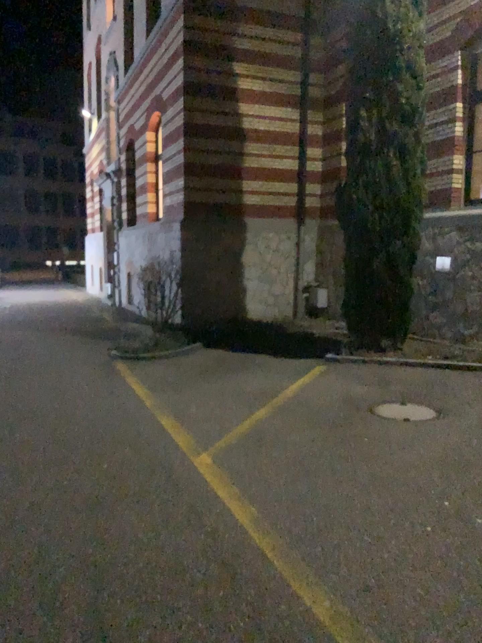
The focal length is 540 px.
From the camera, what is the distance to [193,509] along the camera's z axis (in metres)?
3.32

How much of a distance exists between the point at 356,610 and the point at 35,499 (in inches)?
86.5

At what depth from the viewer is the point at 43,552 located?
9.53 feet

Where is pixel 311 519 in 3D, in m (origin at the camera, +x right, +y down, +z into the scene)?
(0.42, 1.20, 3.15)

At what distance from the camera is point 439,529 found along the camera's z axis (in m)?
3.01

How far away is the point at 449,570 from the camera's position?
8.63ft

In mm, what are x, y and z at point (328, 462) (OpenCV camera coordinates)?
(666, 1107, 4043)

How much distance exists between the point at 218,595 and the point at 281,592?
0.29 meters

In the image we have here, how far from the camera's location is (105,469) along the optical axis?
4.01 metres

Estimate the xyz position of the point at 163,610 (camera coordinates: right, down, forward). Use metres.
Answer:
(-0.34, 1.31, 2.39)

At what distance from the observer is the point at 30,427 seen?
4914 millimetres

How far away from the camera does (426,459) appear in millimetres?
4031

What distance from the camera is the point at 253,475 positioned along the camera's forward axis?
151 inches

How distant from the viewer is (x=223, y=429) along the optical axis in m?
4.80

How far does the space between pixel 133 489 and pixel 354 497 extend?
1469 mm
